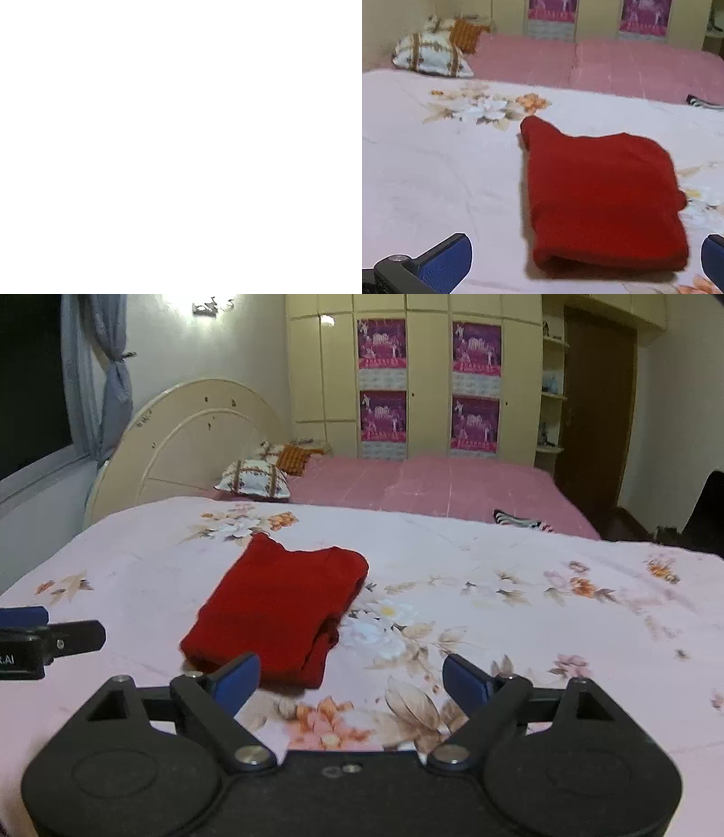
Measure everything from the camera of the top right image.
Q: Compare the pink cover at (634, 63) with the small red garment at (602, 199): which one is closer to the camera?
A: The small red garment is nearer.
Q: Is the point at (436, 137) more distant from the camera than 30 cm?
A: Yes.
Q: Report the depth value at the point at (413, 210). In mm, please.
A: 411 mm, roughly.
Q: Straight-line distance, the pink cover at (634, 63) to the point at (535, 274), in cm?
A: Roughly 157.6 cm in a straight line.
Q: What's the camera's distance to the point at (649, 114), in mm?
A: 690 mm.
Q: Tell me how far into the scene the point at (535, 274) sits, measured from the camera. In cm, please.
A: It's about 34.2 cm away.
